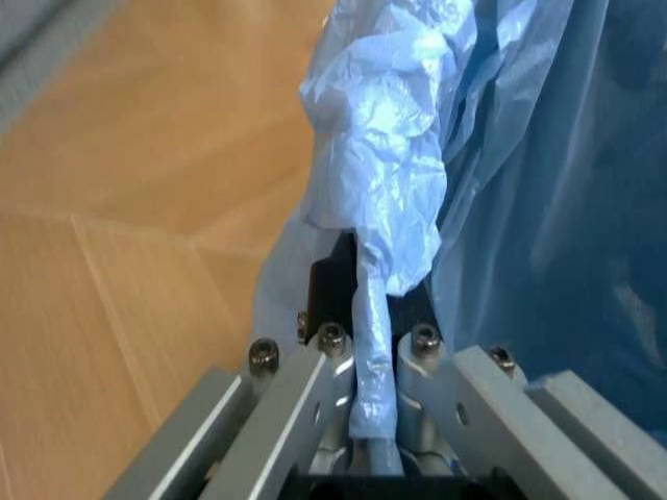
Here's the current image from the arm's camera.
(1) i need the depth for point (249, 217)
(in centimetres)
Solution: 55.4 centimetres.
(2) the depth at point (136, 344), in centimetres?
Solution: 43.7 centimetres.
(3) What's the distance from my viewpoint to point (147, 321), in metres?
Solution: 0.452 metres.
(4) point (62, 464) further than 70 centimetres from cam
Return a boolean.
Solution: False
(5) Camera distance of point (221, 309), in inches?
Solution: 18.6 inches.
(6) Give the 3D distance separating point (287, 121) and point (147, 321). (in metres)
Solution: 0.388 metres.
